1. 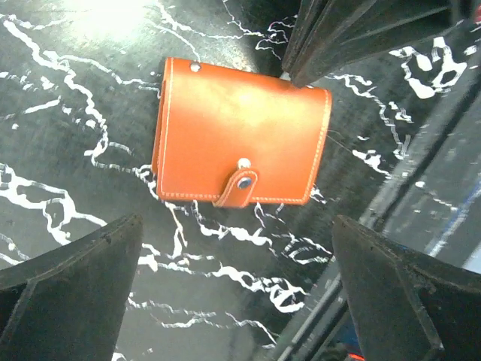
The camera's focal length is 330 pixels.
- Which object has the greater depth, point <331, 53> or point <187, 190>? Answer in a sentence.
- Point <187, 190> sits farther back.
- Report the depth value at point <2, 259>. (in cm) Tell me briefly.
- Around 19.8cm.
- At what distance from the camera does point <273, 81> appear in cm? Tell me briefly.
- 19.5cm from the camera.
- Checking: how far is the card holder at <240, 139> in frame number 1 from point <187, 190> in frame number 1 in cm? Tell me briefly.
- Straight line: 4.5cm.
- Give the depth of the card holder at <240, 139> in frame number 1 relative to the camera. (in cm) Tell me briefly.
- Around 19.6cm.
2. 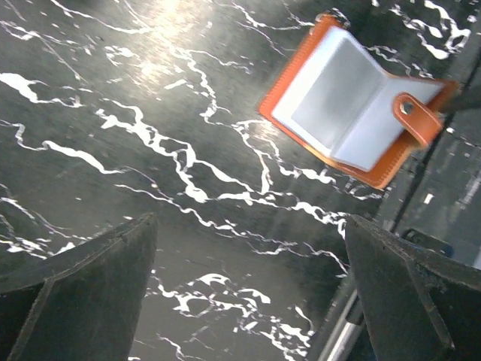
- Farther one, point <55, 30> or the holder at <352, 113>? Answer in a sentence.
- The holder at <352, 113> is further.
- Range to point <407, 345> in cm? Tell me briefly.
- Somewhere near 8.7cm.
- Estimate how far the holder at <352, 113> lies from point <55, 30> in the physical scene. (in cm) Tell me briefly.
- About 25.6cm apart.
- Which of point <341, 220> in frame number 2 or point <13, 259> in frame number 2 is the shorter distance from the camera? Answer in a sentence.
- That's point <13, 259> in frame number 2.
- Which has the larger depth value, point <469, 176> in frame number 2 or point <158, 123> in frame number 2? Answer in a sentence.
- The more distant is point <469, 176> in frame number 2.
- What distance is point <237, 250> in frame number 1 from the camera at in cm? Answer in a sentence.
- The depth is 24.5cm.
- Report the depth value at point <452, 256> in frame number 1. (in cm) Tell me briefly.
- 32.0cm from the camera.
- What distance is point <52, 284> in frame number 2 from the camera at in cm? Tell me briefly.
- Approximately 7.4cm.
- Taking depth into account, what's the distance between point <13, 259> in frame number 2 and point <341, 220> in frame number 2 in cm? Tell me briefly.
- Estimated: 30.5cm.
